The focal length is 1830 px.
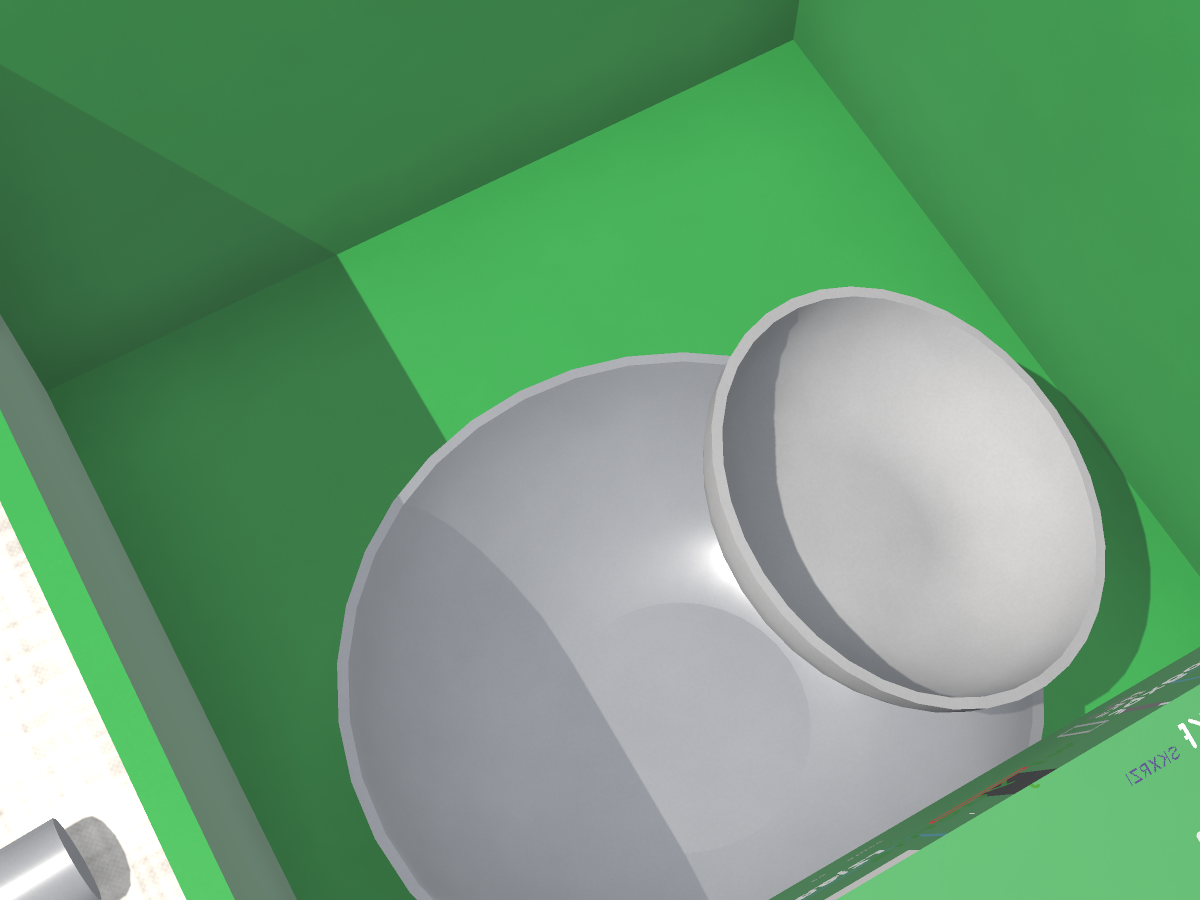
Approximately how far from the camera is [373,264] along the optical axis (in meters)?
0.61

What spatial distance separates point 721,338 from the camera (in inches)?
23.72

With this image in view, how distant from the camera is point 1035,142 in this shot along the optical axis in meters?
0.54

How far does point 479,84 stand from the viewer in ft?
1.90

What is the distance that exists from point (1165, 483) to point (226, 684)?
29.1cm

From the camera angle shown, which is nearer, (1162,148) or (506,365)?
(1162,148)

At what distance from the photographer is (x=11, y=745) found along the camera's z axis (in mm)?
547

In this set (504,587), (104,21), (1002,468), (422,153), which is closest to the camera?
(104,21)

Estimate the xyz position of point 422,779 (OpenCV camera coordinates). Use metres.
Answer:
(-0.050, 0.092, 0.513)

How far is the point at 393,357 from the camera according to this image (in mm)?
599

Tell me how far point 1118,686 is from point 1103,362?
0.10m

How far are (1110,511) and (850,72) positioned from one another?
0.567 feet

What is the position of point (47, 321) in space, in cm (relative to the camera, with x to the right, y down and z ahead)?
(-17.0, -4.0, 56.3)

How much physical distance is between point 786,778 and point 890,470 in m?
0.10

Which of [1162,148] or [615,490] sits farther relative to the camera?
[615,490]

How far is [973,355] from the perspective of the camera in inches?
19.91

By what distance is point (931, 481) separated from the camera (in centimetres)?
51.2
